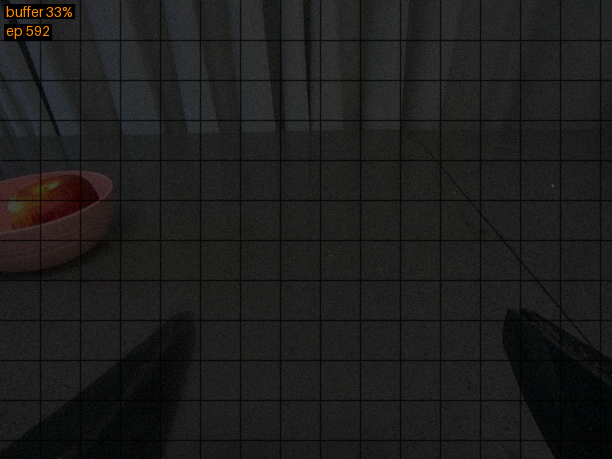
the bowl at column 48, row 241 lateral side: Left
